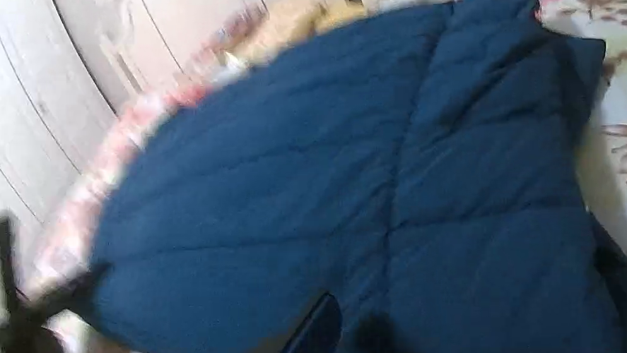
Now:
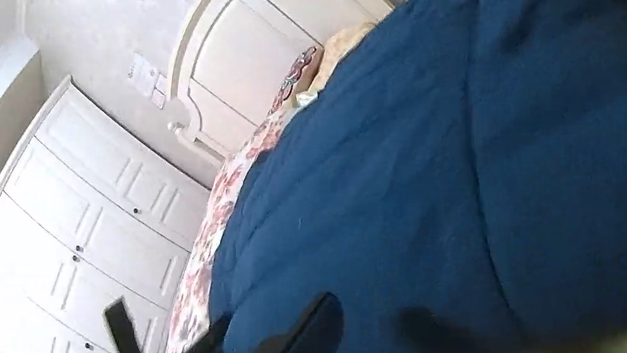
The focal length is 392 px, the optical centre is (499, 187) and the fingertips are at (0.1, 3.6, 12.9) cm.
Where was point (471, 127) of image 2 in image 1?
[393, 200]
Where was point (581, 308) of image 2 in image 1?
out of view
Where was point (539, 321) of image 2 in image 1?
out of view
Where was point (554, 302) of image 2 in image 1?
out of view
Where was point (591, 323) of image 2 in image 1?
out of view
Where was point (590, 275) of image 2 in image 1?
out of view
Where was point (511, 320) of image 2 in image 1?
out of view
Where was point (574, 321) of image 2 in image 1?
out of view
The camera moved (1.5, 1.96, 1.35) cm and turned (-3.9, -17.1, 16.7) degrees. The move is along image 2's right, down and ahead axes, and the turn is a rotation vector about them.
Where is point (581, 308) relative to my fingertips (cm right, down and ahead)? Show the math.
Same point in image 1: out of view, so can't triangulate
Estimated depth: about 11.1 cm
Right of the camera: about 2.5 cm
Down from the camera: about 3.6 cm
From the fingertips = (right, down, depth) - fingertips = (2.5, 3.6, 11.1) - (0.1, 3.6, 12.9) = (2.4, 0.0, -1.8) cm
Between the fingers? maybe
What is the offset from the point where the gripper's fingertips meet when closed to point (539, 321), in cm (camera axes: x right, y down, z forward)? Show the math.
Same point in image 1: out of view, so can't triangulate
Estimated depth: about 11.6 cm
Right of the camera = (x - centre x) * depth / focal length = (539 - 499) * 11.6 / 392 = 1.2 cm
Down from the camera = (y - centre y) * depth / focal length = (321 - 187) * 11.6 / 392 = 4.0 cm
From the fingertips = (right, down, depth) - fingertips = (1.2, 4.0, 11.6) - (0.1, 3.6, 12.9) = (1.1, 0.4, -1.3) cm
Between the fingers? yes
